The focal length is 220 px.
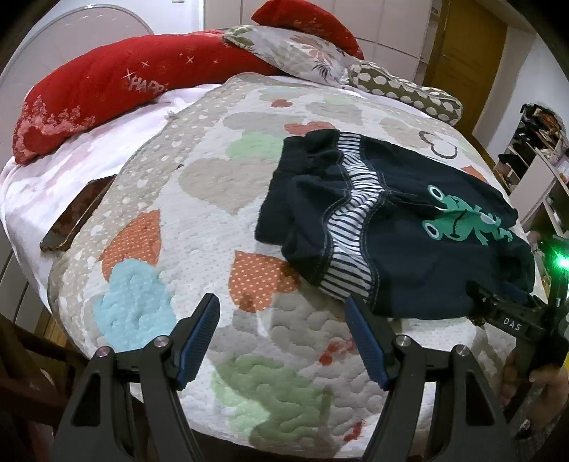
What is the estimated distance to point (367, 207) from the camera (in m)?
0.203

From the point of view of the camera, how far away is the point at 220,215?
0.221 meters

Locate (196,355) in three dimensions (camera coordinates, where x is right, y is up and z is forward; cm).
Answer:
(-3.5, -4.7, 7.4)

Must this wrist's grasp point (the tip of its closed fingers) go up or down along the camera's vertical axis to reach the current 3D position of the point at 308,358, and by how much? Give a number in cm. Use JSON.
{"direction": "down", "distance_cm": 5.5}

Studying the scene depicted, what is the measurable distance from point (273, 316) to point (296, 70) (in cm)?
69.8

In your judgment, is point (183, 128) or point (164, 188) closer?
point (164, 188)

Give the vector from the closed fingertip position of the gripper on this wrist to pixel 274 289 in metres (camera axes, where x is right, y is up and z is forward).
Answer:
(-0.006, -0.007, 0.045)

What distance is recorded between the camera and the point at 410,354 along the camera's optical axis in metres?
0.061

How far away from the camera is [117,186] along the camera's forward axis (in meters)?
0.241

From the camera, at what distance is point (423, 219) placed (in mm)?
232

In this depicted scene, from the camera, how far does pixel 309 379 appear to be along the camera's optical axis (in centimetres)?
13.7

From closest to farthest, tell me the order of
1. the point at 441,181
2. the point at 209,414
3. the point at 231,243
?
the point at 209,414 < the point at 231,243 < the point at 441,181

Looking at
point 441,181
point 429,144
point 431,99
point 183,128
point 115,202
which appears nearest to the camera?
point 115,202

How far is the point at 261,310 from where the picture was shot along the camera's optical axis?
16.5 centimetres

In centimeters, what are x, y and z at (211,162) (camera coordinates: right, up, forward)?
(-9.6, 10.4, 27.5)

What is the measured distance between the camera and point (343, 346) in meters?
0.152

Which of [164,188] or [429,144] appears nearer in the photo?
[164,188]

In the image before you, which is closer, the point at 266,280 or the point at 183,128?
the point at 266,280

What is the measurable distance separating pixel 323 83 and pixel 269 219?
602mm

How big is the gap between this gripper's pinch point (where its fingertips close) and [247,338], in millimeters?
53

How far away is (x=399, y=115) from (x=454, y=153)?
188mm

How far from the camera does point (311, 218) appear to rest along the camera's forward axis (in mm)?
177

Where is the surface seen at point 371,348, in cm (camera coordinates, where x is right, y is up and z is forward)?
(3.5, -4.3, 7.2)

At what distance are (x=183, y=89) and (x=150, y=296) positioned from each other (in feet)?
1.924

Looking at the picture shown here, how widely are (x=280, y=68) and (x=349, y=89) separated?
23.4 cm

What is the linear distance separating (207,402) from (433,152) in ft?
1.772

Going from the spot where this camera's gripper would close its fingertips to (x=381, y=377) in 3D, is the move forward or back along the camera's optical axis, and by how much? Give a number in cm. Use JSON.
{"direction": "back", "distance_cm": 7.1}
